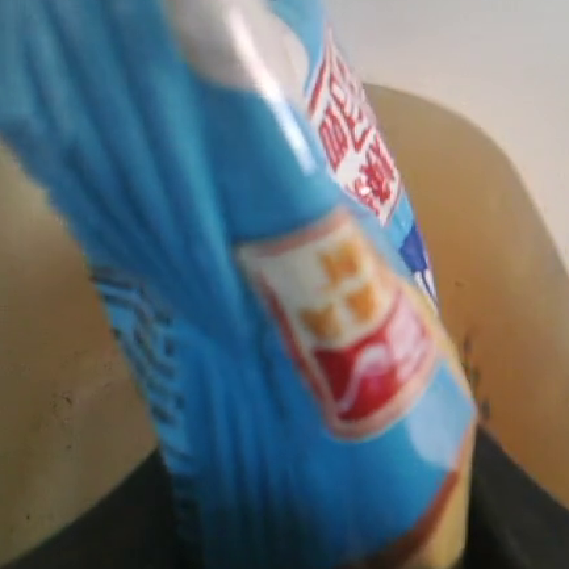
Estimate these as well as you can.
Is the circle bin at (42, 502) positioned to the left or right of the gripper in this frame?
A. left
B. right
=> A
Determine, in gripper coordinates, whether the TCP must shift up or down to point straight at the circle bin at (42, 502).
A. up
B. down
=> B
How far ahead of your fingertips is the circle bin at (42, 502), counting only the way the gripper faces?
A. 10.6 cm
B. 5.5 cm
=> A
